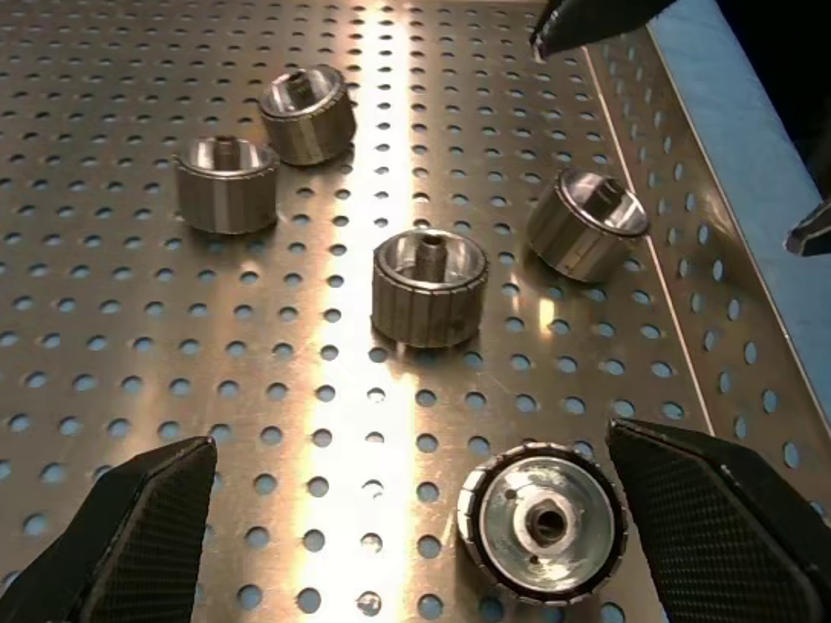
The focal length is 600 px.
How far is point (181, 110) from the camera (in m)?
0.262
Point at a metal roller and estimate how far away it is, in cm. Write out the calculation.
Location: (430, 271)
Edges: (427, 347), (432, 230)
Apparent size = √((432 − 427)² + (347 − 230)²) = 117 px
Physical size ≈ 3.7 cm
Distance = focal length × physical size ÷ apparent size = 600 × 3.7 ÷ 117 = 19.0 cm
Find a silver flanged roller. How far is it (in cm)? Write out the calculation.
Location: (308, 110)
Edges: (296, 69), (319, 163)
Apparent size = √((319 − 296)² + (163 − 69)²) = 97 px
Physical size ≈ 3.7 cm
Distance = focal length × physical size ÷ apparent size = 600 × 3.7 ÷ 97 = 22.9 cm
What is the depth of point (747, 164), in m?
0.250
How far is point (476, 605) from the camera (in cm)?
15.0
